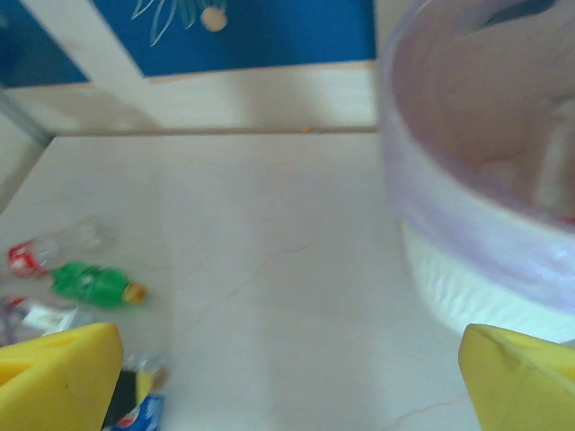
For someone facing the lens head-on, which arm, right or left, could reach the blue label at x=145, y=417 without crossing their body?
Right

Would rotating the camera to the right push the bin at x=470, y=71 further from the centre of view?
No

After giving the photo a quarter turn to the right, is the gripper below or above the blue label at x=145, y=417?
Below

